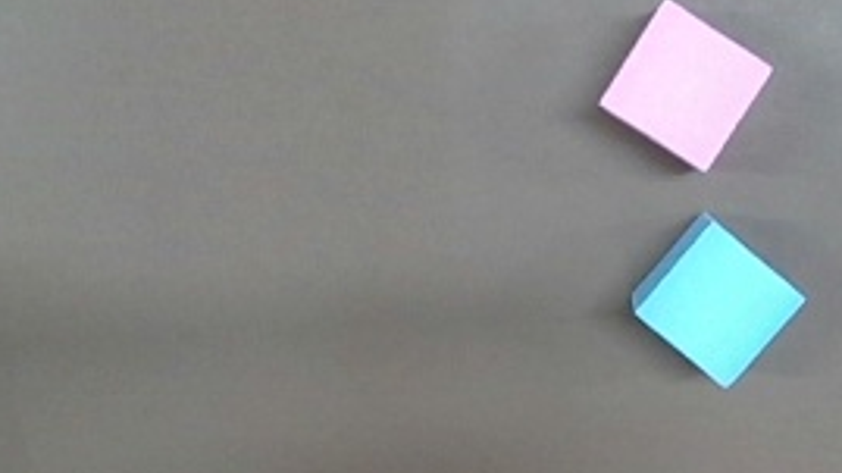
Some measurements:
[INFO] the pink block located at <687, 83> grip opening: 6.3cm
